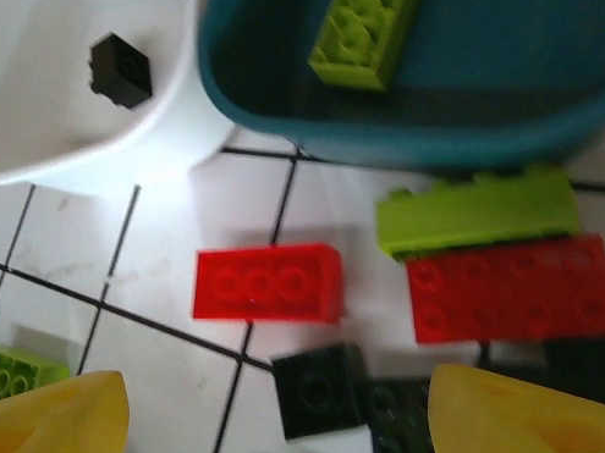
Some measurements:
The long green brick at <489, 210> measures 2 centimetres across.
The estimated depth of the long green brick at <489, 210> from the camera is 16 centimetres.
